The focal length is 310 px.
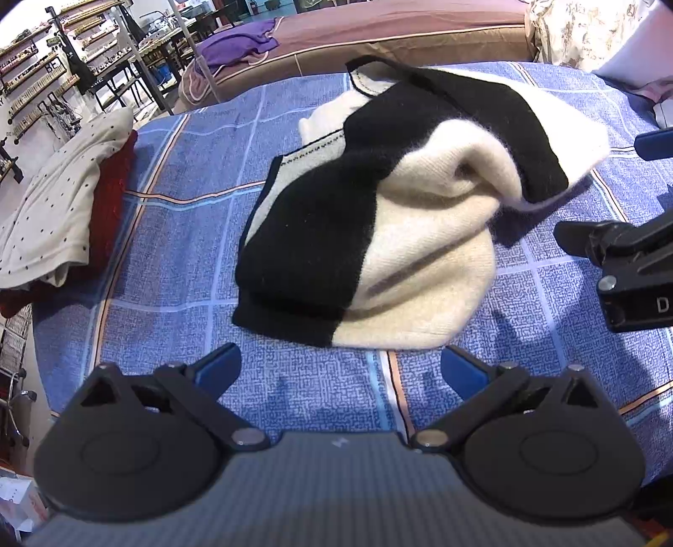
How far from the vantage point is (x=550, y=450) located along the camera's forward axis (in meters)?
0.046

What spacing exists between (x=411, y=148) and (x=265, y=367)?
199mm

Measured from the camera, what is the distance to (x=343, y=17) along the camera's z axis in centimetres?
83.0

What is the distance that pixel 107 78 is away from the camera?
7.933 ft

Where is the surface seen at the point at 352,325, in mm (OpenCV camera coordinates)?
(10, 43, 235)

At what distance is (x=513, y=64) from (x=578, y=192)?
32.5 cm

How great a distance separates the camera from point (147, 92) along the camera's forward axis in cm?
285.9

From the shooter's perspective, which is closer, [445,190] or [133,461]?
[133,461]

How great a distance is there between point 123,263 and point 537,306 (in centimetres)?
44.8

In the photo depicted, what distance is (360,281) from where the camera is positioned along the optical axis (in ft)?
0.659

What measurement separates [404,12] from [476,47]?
269 millimetres

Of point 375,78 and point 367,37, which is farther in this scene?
point 367,37

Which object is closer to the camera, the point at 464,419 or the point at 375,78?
the point at 464,419

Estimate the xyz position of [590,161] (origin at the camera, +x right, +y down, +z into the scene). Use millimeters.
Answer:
(264, -113, 235)

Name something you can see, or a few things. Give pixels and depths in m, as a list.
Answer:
- blue checked bed (176, 234): 0.365 m

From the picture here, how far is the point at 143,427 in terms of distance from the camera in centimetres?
5.4

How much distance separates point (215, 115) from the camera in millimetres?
484

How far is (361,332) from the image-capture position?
231 mm
